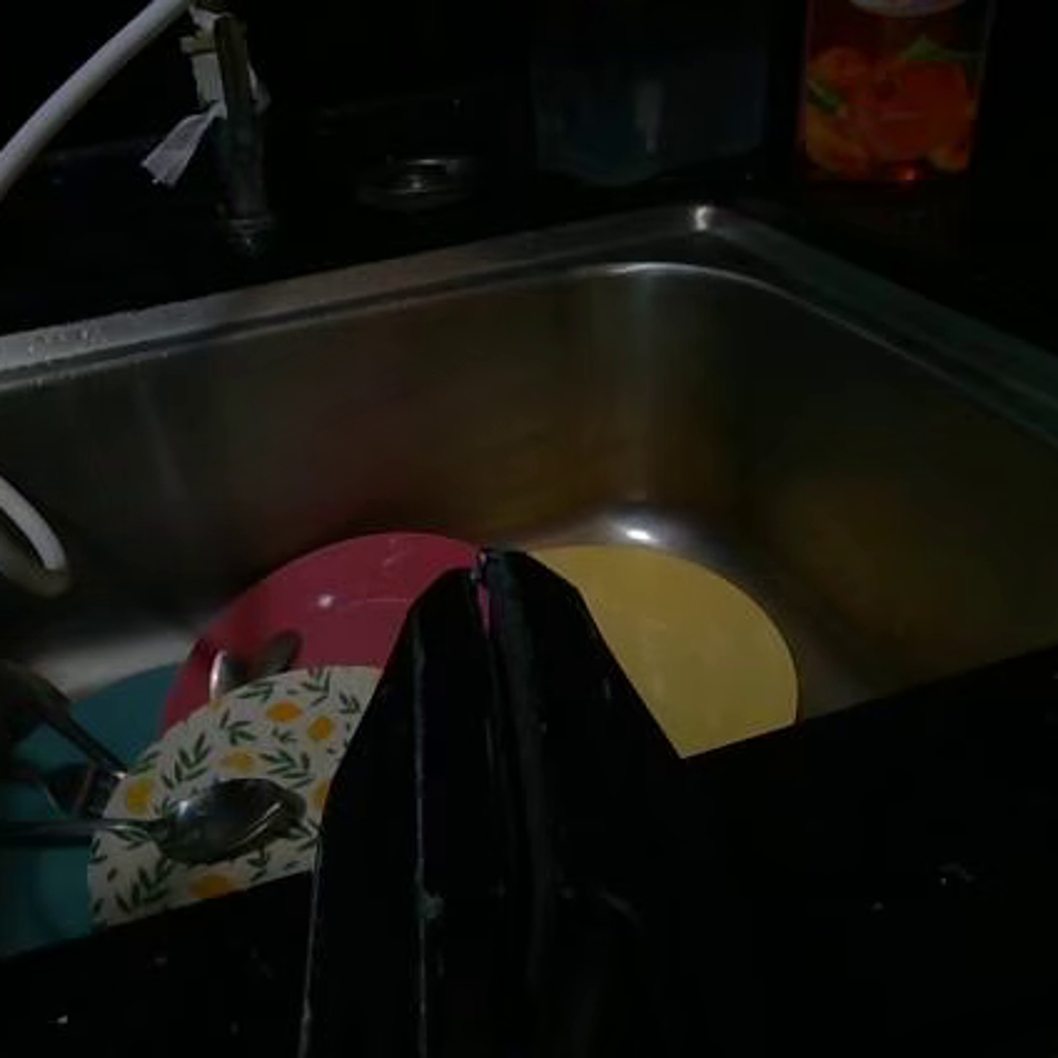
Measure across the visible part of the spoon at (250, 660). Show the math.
Real size ≈ 5.4 cm
Endpoints: (210, 677), (300, 640)
Size in pixels = √((300 - 210)² + (677 - 640)²) = 97 px
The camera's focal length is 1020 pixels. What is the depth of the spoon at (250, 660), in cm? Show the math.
Depth = focal length × real size / size in pixels = 1020 × 5.4 / 97 = 56.8 cm
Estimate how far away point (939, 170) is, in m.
0.536
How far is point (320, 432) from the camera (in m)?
0.583
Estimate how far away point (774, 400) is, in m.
0.535
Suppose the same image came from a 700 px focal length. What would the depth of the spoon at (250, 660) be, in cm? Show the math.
Depth = focal length × real size / size in pixels = 700 × 5.4 / 97 = 39.0 cm
